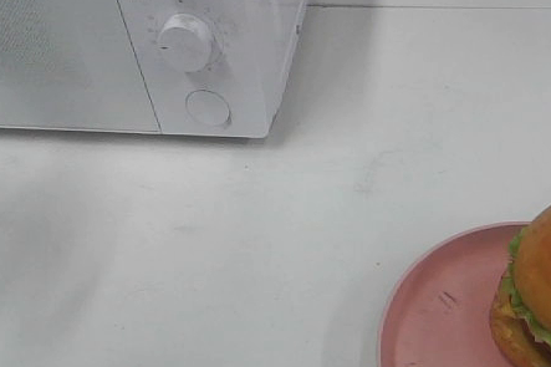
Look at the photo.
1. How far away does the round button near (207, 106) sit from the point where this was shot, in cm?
approx. 49.8 cm
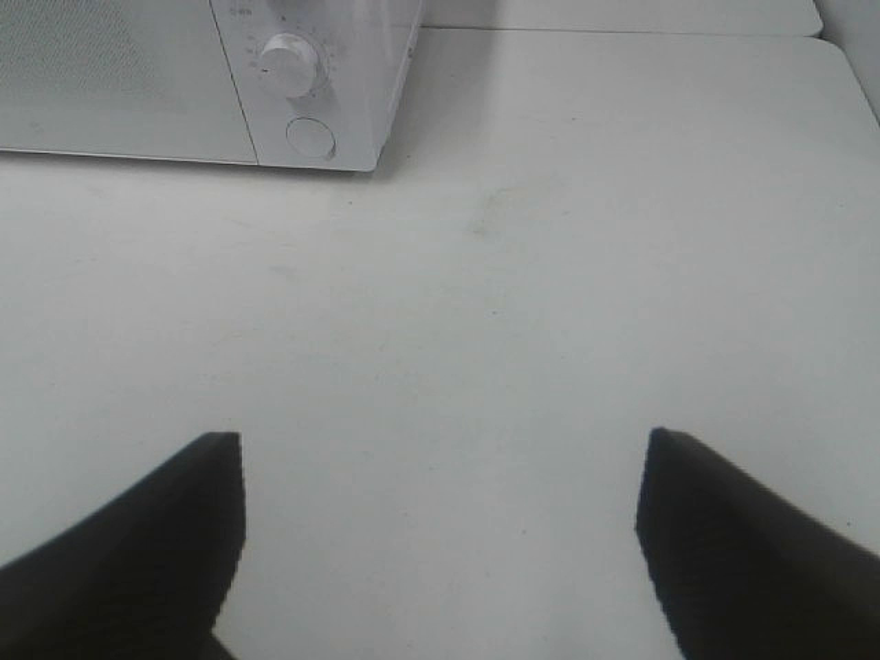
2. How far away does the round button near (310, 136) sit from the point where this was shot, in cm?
approx. 50.1 cm
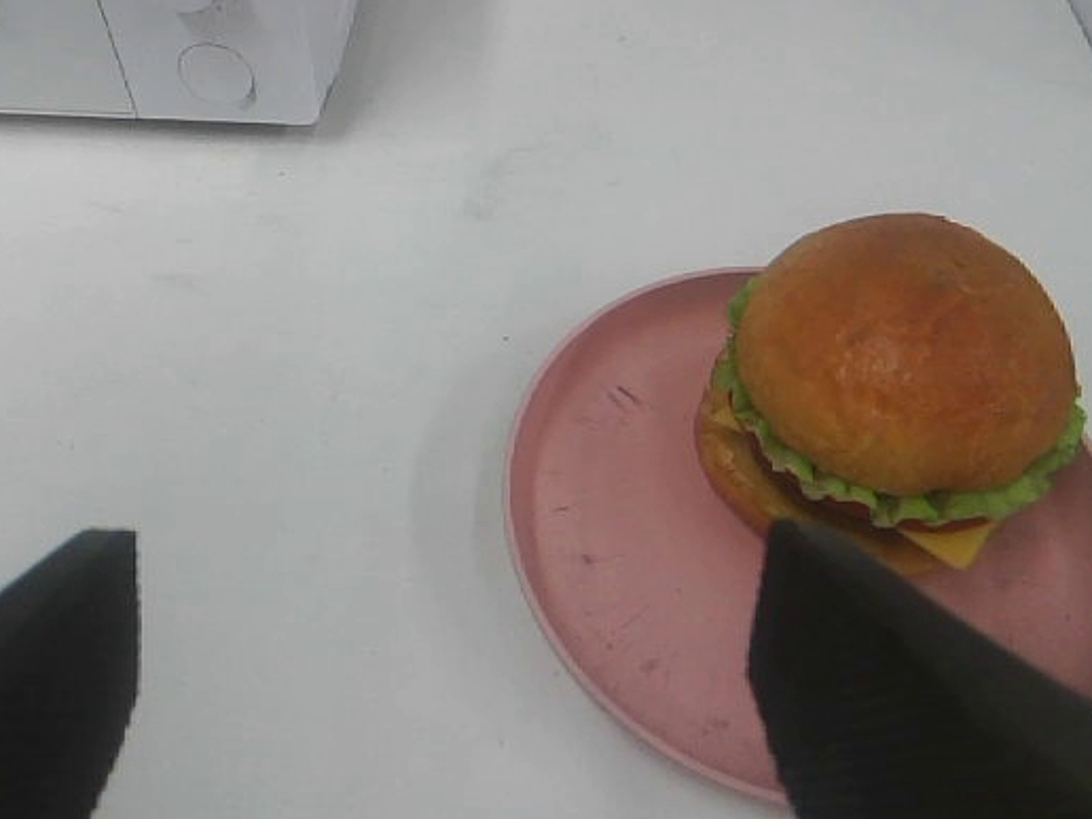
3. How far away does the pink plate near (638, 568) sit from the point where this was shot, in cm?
approx. 38.3 cm
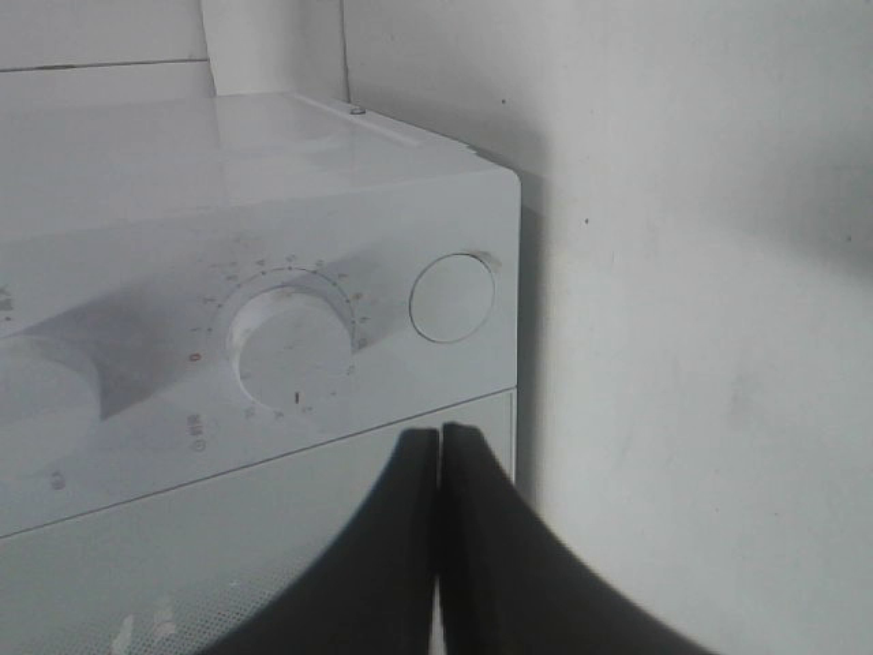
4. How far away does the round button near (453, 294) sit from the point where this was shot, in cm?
approx. 25.0 cm
